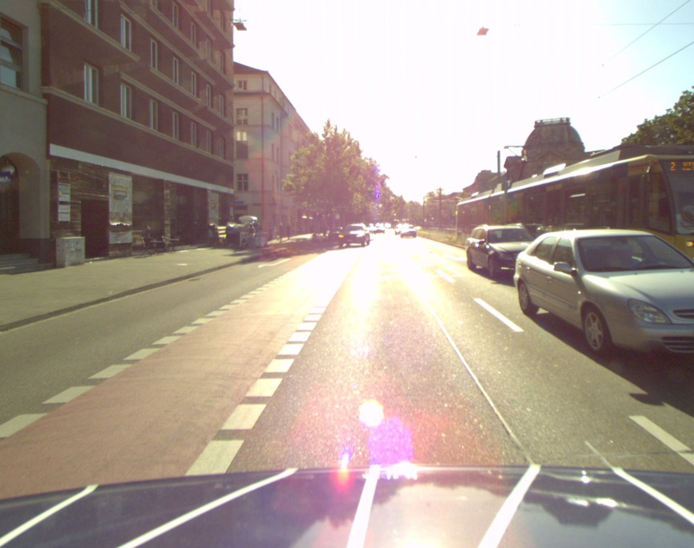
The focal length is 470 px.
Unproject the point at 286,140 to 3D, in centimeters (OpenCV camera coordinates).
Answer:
(-683, -1562, 5425)

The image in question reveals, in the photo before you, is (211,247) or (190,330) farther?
(211,247)

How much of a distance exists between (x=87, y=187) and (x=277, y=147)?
34.3 m

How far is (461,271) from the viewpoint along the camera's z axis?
52.8 ft

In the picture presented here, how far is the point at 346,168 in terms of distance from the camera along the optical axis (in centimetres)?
4951

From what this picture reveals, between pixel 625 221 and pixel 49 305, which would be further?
pixel 625 221

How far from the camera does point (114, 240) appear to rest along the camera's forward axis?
20793 mm

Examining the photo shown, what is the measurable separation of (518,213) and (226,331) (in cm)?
1577

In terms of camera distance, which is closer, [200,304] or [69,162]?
[200,304]

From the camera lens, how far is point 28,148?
52.2ft

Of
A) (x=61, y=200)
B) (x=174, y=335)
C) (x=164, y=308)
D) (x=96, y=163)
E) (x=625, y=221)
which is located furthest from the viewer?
(x=96, y=163)

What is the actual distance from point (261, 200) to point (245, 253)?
22.6 metres

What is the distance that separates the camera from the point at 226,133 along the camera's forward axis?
34.6 metres

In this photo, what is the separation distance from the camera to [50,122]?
1660cm

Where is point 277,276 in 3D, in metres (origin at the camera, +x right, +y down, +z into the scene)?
(-2.28, 0.04, 16.34)

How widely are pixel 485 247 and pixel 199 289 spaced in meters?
8.34

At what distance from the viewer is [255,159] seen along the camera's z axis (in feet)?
160

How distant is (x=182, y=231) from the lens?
31178 millimetres

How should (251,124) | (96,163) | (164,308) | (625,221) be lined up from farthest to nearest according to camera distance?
(251,124)
(96,163)
(625,221)
(164,308)

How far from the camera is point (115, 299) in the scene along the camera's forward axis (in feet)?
37.9

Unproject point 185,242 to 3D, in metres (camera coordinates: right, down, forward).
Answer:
(-10.58, -2.20, 32.16)

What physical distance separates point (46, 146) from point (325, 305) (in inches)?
505

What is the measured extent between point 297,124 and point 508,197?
44980mm
